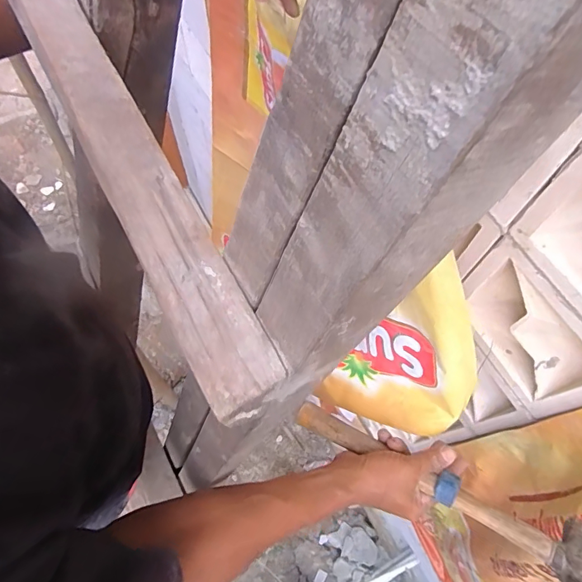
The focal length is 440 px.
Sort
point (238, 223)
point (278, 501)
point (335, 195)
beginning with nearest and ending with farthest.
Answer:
1. point (335, 195)
2. point (238, 223)
3. point (278, 501)

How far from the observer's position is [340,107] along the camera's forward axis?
14.3cm

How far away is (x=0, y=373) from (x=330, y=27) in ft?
0.61

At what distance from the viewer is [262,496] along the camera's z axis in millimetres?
431

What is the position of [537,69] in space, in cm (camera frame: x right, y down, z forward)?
(5.3, -4.8, 9.5)

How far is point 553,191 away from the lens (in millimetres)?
414

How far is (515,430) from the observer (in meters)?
0.65

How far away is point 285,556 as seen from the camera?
2002 mm

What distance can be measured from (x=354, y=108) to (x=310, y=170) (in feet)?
0.11

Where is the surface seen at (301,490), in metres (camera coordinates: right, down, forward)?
(0.011, 0.201, 0.450)

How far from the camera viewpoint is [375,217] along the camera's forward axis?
5.68 inches

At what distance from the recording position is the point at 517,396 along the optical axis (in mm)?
618

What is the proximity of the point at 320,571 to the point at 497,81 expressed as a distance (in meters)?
2.25

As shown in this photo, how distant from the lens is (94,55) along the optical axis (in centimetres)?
30.1

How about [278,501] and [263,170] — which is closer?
[263,170]

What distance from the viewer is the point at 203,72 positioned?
125.0cm

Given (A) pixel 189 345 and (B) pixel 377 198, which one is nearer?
(B) pixel 377 198

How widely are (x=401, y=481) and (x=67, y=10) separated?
52.3 cm

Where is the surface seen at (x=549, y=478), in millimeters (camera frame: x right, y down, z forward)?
(364, 263, 631)

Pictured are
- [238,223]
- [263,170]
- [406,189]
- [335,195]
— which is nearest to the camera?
[406,189]

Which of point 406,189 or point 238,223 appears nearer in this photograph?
point 406,189

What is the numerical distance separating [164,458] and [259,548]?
0.20 metres
